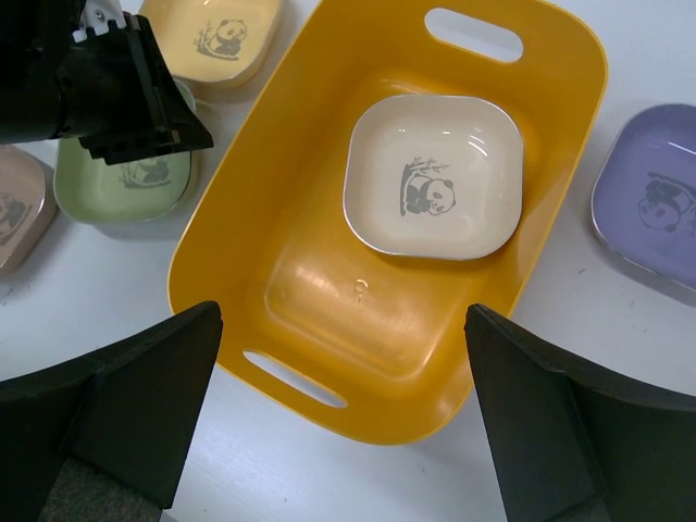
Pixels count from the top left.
Is it more than 20 inches in a straight line from the gripper's fingertips to the cream plate near (433, 189)? True or false? -> false
one word, left or right: which side of the orange bin near (363, 321) is the pale yellow plate near (213, 40) on in the picture? -> left
With the cream plate near (433, 189) as the goal, is the required motion of the purple plate near (644, 196) to the left or to the right in the image? -> left
To get to the pale yellow plate near (213, 40), does the purple plate near (644, 196) need to travel up or down in the frame? -> up
Considering only the image's vertical axis, to reach the orange bin near (363, 321), which way does the cream plate near (433, 189) need to move? -> down
Does 3 inches of forward motion undershoot the orange bin near (363, 321), in terms of where the gripper's fingertips end up? True or false? -> true
